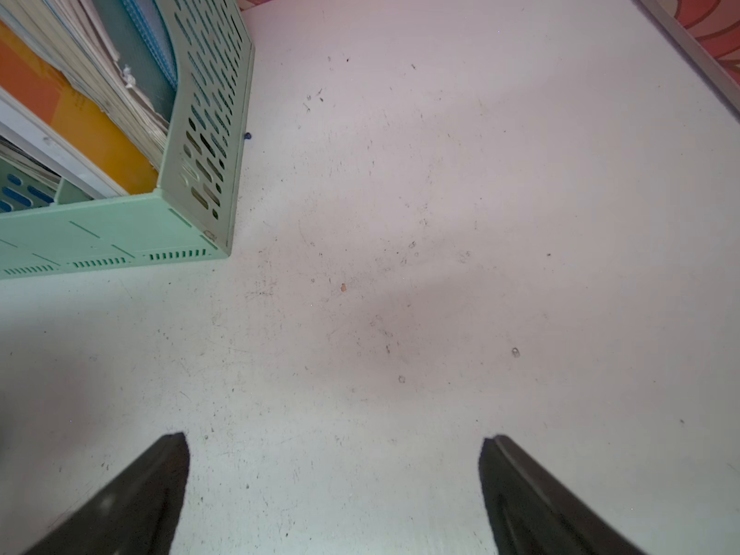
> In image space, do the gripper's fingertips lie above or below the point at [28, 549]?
Above.
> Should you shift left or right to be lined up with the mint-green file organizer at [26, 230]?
Left.
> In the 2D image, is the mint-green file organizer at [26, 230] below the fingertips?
No.
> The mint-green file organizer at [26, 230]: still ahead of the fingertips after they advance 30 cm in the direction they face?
No.
